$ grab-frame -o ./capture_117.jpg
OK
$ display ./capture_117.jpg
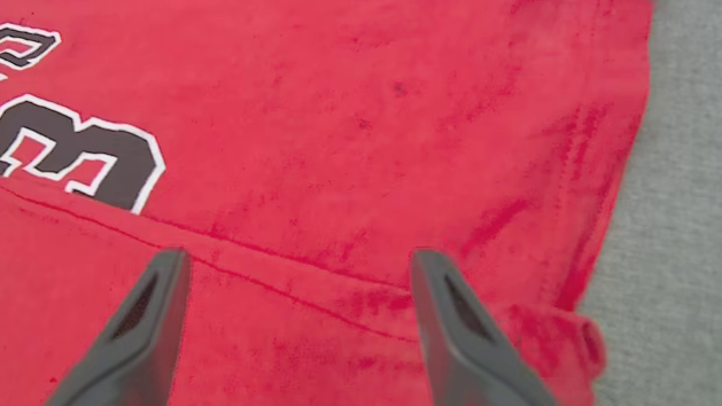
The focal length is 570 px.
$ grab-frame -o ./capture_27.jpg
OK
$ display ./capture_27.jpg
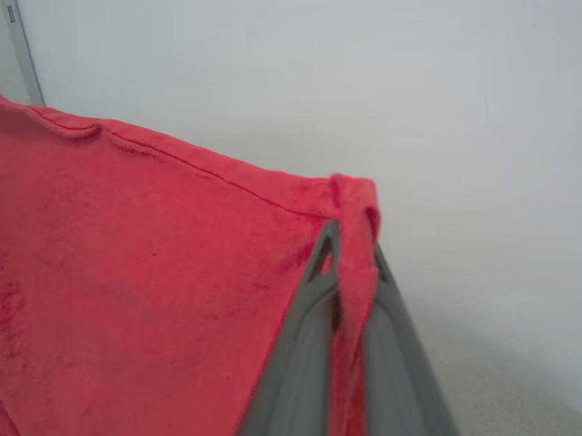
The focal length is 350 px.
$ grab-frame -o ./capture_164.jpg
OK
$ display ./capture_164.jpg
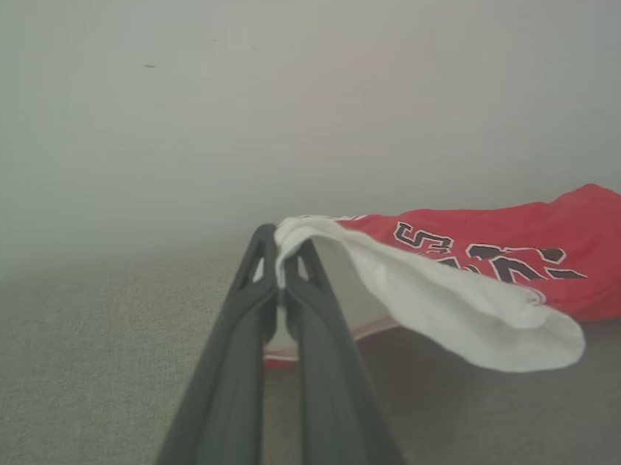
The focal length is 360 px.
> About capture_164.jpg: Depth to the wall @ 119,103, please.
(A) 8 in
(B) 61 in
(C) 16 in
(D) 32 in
(C) 16 in
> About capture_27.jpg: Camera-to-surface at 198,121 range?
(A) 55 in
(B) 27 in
(B) 27 in
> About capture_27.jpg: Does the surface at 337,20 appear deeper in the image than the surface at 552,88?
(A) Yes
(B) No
(A) Yes
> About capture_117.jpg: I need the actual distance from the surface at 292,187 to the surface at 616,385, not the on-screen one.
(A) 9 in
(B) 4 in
(B) 4 in
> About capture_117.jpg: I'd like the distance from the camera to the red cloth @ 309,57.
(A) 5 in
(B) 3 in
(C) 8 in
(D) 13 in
(C) 8 in
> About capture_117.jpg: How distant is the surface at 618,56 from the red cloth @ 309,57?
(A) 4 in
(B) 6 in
(A) 4 in
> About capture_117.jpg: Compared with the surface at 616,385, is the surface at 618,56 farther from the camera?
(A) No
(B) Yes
(B) Yes
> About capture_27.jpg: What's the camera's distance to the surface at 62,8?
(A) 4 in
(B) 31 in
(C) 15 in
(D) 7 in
(B) 31 in
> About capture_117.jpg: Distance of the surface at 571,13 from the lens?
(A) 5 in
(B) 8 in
(B) 8 in
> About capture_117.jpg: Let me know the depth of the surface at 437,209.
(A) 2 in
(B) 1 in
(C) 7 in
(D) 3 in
(C) 7 in
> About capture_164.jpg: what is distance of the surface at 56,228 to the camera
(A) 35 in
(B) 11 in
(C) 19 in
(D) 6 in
(C) 19 in
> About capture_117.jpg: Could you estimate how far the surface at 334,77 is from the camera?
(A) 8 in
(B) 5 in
(A) 8 in
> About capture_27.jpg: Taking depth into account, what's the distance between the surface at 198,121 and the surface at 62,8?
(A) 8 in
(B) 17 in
(B) 17 in
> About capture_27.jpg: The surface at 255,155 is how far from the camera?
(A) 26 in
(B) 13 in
(A) 26 in
